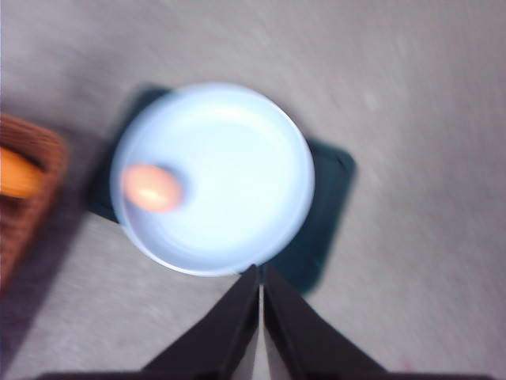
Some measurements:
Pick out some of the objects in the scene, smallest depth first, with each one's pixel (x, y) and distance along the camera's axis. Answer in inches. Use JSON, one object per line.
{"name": "orange food item", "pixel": [152, 188], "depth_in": 13.5}
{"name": "dark green tray", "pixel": [302, 262], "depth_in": 14.0}
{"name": "orange food item", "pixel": [19, 177], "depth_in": 14.1}
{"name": "white plate", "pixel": [246, 170], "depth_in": 15.1}

